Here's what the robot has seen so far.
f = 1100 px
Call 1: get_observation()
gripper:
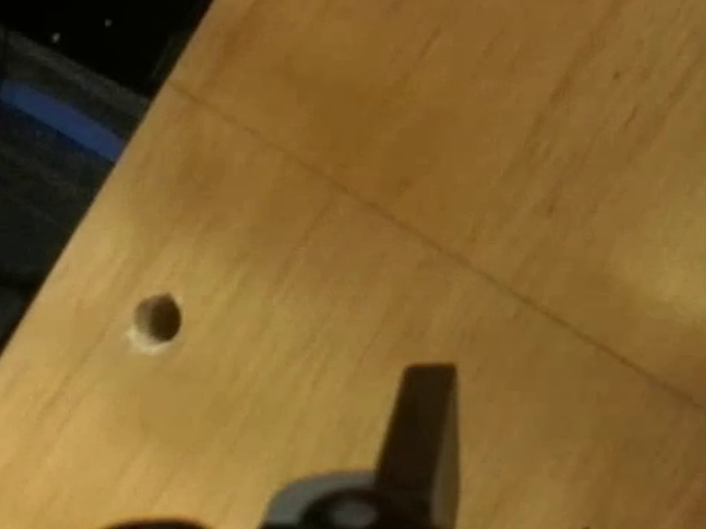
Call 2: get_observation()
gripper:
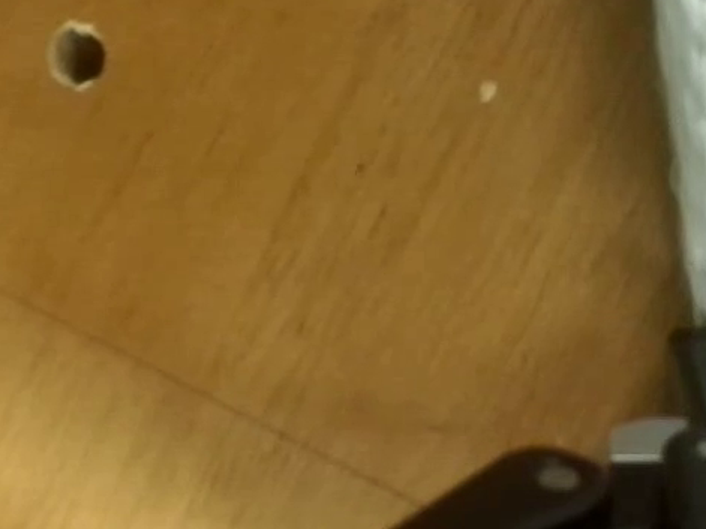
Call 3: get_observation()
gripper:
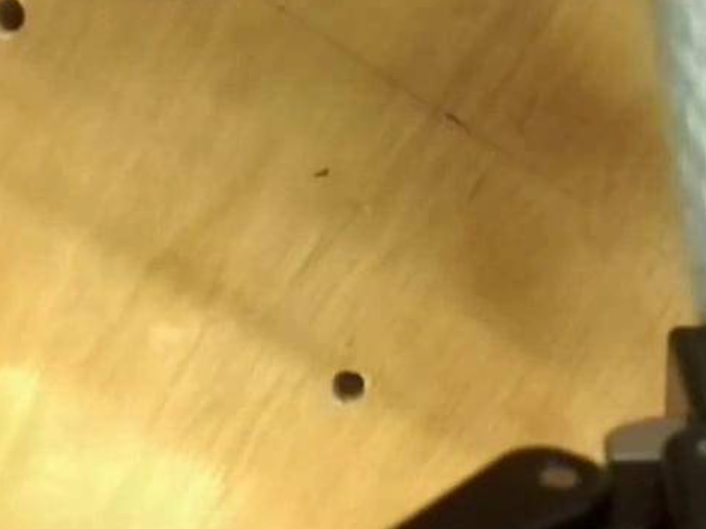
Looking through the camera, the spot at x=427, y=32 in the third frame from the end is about 211 millimetres away.
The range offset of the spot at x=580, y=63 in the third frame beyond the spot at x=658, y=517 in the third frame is 172 millimetres.
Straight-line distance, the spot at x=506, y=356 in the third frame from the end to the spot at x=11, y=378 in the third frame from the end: 97 millimetres.
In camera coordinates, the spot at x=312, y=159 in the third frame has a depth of 306 millimetres.
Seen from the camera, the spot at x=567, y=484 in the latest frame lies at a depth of 115 millimetres.
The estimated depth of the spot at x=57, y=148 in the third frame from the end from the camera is 1078 millimetres.
